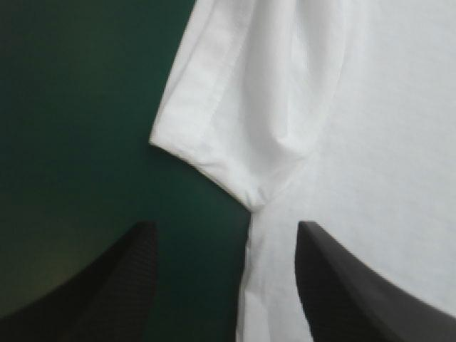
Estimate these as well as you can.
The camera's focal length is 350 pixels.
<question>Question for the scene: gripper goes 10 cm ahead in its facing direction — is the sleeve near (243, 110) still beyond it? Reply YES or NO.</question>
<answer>NO</answer>
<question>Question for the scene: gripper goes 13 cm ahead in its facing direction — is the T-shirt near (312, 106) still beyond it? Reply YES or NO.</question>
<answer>NO</answer>
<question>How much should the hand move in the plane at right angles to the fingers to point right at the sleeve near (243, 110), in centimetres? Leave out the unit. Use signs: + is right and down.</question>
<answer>+0.8, -3.0</answer>
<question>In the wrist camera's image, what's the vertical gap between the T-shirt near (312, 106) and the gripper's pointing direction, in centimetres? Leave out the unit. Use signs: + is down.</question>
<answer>-3.2</answer>
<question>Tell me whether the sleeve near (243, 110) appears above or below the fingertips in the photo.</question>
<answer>above</answer>
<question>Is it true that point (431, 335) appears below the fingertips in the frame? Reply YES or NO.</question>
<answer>YES</answer>
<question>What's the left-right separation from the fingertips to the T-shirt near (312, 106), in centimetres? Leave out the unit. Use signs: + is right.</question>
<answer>+4.2</answer>
